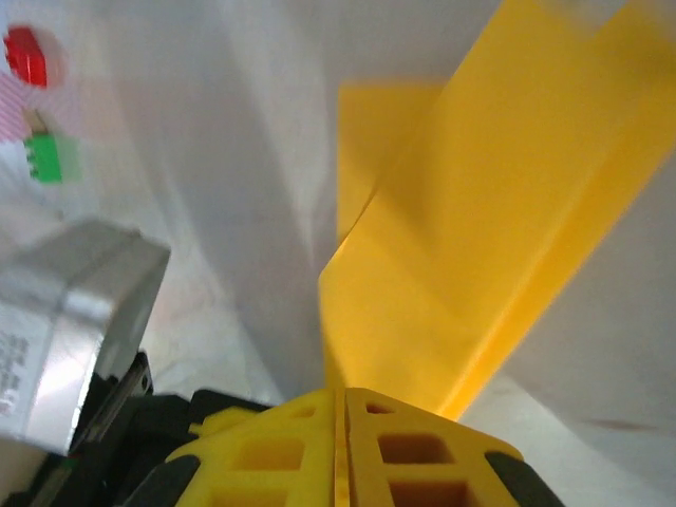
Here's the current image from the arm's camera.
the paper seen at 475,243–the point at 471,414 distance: 1.8 inches
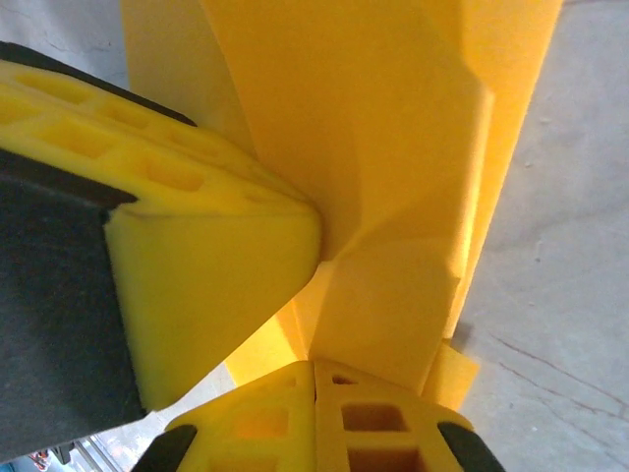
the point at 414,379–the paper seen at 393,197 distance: 1.4 inches
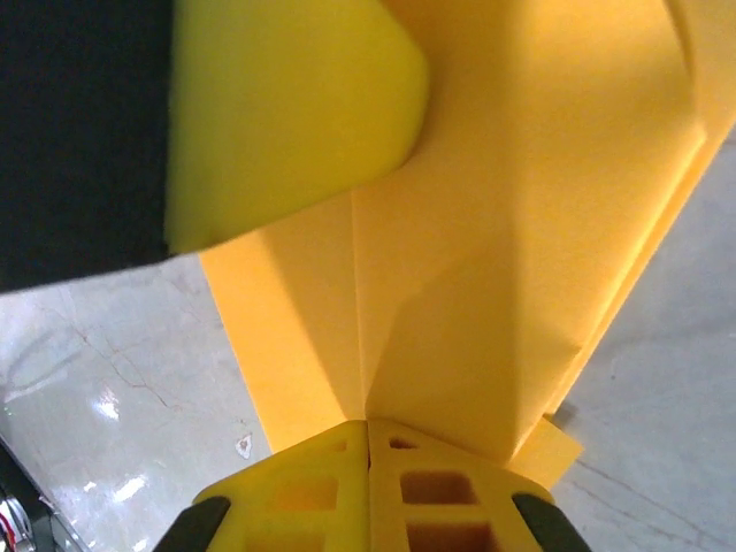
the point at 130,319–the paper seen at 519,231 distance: 4.8 inches
